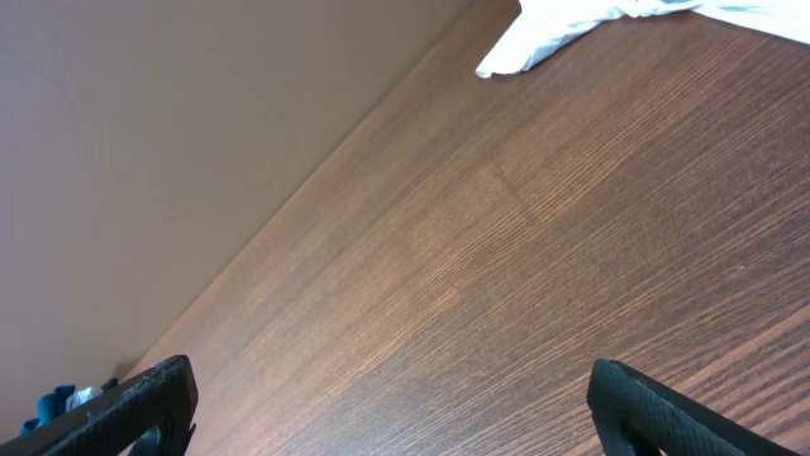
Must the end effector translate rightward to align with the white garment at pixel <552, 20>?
Yes.

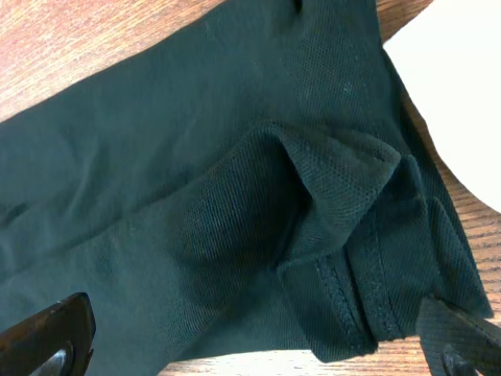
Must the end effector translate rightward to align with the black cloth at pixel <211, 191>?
No.

